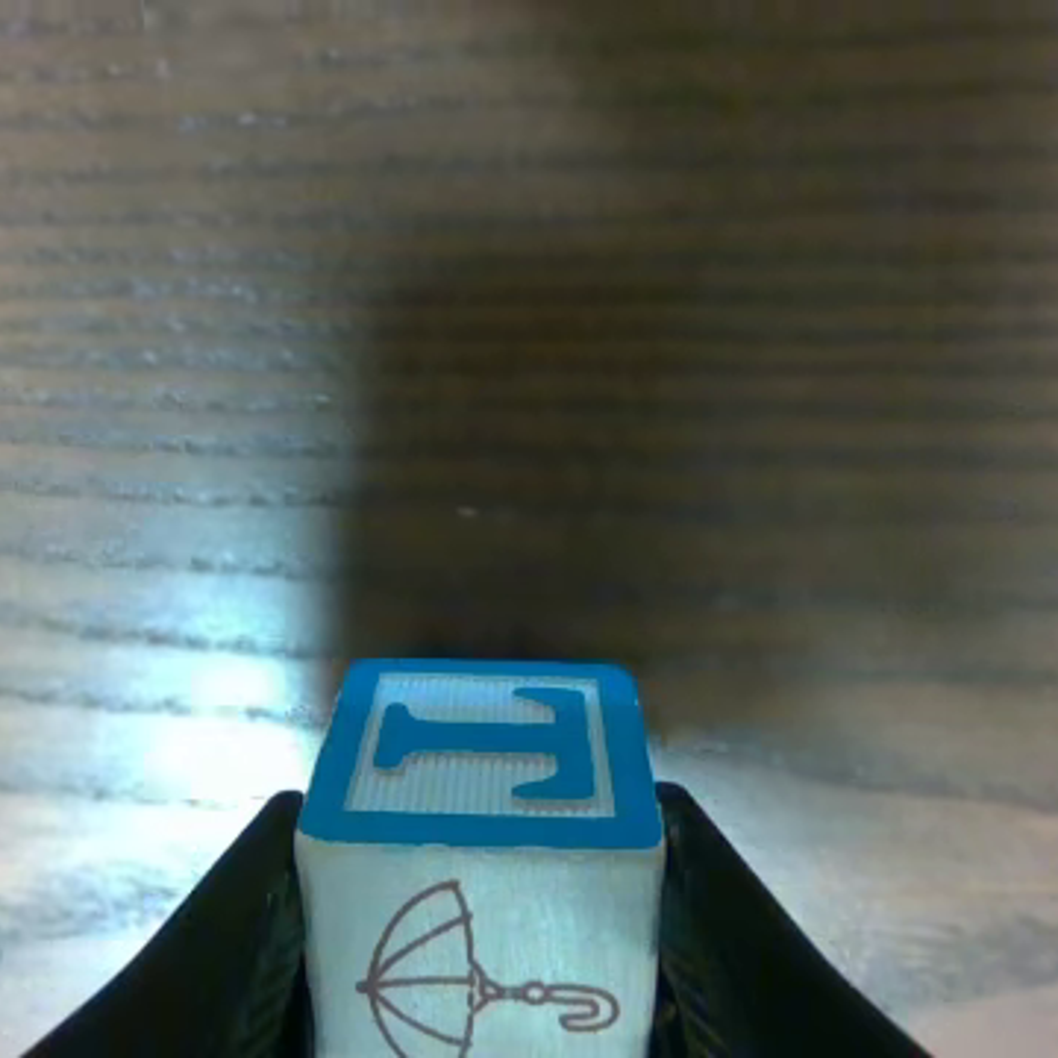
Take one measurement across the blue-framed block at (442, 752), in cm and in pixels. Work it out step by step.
True size ≈ 2.9 cm
Edge pixels: (323, 750), (649, 757)
Apparent size = √((649 − 323)² + (757 − 750)²) = 326 px
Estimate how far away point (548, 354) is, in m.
0.10
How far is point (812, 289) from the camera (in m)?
0.10
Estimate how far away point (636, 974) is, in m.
0.08
